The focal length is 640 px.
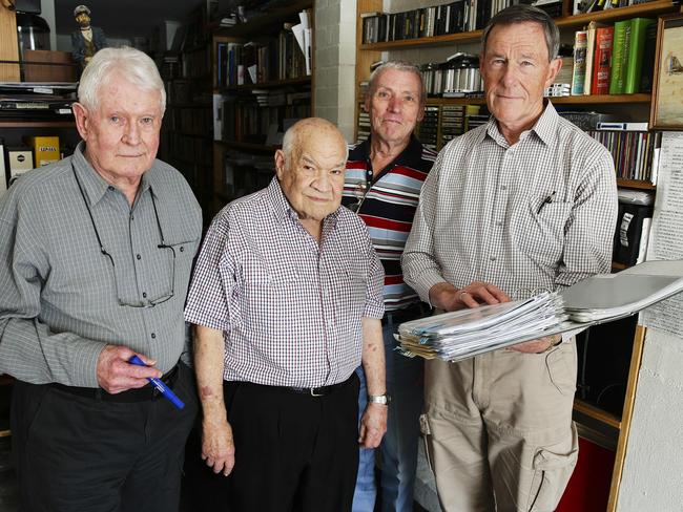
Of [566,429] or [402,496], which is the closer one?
[566,429]

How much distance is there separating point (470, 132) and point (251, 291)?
2.70 feet

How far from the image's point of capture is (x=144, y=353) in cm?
152

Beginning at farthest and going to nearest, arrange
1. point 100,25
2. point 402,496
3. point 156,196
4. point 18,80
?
point 100,25
point 18,80
point 402,496
point 156,196

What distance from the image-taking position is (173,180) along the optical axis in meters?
1.70

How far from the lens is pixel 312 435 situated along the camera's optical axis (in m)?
1.70

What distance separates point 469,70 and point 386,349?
4.20ft

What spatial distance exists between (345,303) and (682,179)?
1.08 m

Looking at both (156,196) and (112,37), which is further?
(112,37)

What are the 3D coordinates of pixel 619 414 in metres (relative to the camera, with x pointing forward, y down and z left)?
(2.16, 0.54, -0.94)

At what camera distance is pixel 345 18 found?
3.35 metres

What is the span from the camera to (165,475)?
1.68 m

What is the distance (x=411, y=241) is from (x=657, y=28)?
99 centimetres

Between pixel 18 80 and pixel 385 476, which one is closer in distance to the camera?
pixel 385 476

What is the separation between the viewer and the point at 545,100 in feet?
5.92

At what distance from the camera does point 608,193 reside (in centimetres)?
158

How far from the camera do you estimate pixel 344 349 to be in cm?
172

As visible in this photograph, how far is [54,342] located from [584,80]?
1.87 m

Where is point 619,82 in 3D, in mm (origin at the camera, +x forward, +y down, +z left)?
(2096, -573, -915)

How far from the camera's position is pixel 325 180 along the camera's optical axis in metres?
1.65

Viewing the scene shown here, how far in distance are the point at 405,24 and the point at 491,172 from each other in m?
1.57

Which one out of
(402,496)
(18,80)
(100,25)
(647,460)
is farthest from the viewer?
(100,25)

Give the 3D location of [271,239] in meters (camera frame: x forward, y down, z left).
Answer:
(1.64, -0.04, 0.18)
